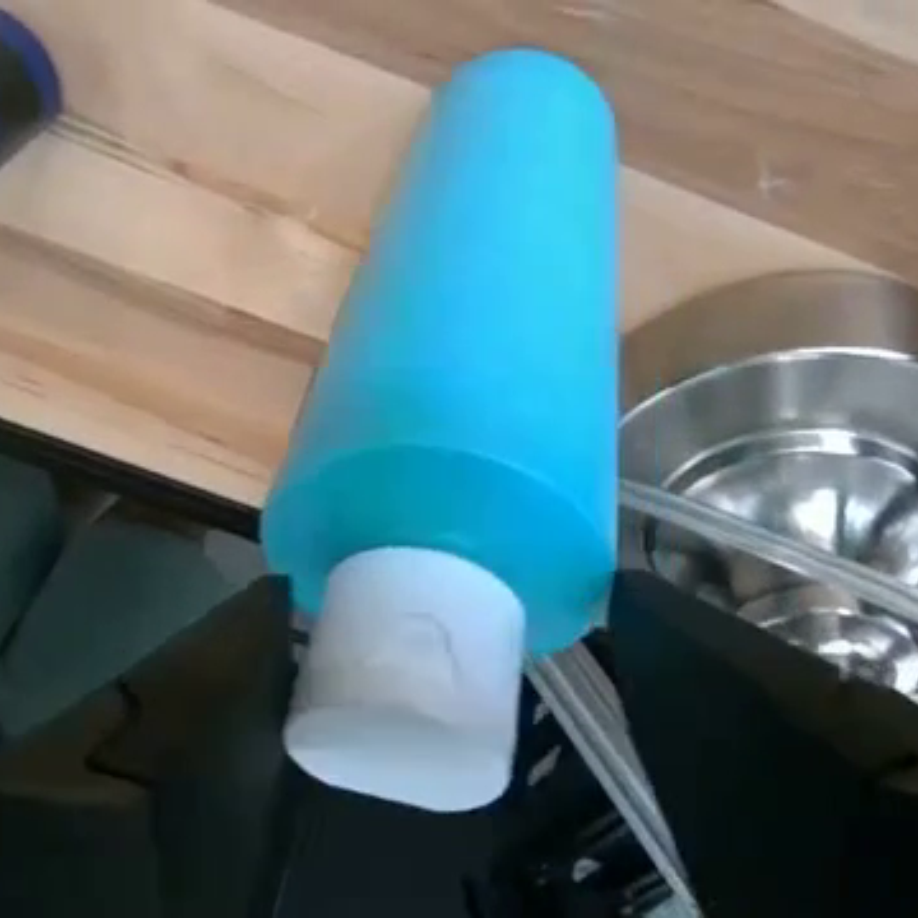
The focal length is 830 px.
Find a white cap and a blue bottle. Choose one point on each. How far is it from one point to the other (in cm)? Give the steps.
White cap: pixel (401, 730), depth ≈ 8.6 cm
Blue bottle: pixel (439, 518), depth ≈ 9.7 cm
Offset across the image ≈ 2.2 cm
Depth offset = 9.7 - 8.6 = 1.1 cm
Straight-line distance = sqrt(offset across the image^2 + depth offset^2) = sqrt(2.2^2 + 1.1^2) = 2.5 cm
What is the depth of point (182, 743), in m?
0.064
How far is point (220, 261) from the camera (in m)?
0.249
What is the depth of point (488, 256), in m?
0.126
